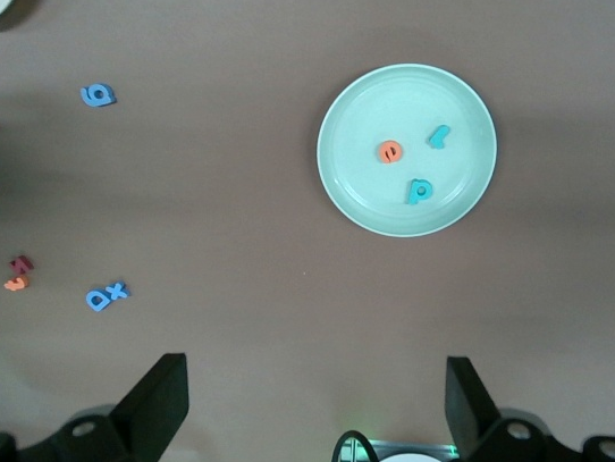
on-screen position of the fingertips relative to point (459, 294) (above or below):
below
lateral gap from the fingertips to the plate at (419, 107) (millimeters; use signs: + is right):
+91
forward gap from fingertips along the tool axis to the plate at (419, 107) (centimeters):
34.2
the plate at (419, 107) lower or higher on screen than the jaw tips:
higher
